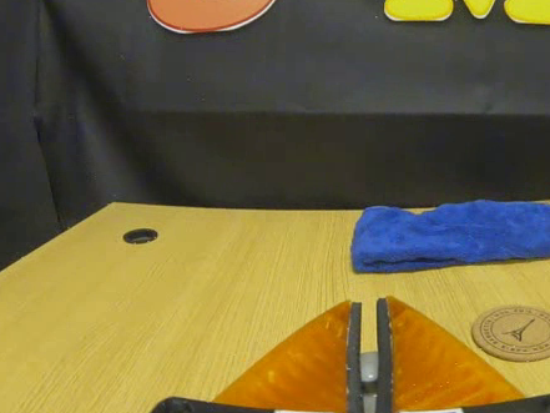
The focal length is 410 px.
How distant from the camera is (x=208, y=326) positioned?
0.375m

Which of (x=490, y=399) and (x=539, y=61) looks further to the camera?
(x=539, y=61)

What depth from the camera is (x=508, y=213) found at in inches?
19.16

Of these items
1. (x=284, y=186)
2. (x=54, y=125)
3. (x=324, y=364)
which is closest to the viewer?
(x=324, y=364)

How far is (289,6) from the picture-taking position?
0.578m

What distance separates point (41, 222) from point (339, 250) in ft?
2.094

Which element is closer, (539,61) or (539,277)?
(539,277)

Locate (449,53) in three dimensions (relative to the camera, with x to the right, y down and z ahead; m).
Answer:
(0.264, -0.266, 0.526)

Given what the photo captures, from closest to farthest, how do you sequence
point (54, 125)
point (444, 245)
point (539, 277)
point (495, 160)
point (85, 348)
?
point (85, 348)
point (539, 277)
point (444, 245)
point (495, 160)
point (54, 125)

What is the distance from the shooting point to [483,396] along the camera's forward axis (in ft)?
0.265

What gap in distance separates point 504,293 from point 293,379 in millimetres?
356

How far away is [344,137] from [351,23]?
0.694 ft

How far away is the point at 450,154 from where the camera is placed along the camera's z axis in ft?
1.886

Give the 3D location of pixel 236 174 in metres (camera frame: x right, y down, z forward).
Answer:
(-0.068, -0.062, 0.688)

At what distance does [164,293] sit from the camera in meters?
0.434

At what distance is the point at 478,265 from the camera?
1.420 ft

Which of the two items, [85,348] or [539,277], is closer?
[85,348]

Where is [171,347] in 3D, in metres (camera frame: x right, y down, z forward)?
(-0.100, 0.148, 0.340)

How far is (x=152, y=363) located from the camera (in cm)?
31.6

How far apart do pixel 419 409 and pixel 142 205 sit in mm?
718

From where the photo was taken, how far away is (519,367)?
0.846 feet

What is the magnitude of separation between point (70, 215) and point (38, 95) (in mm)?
293

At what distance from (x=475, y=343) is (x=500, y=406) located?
0.277 meters
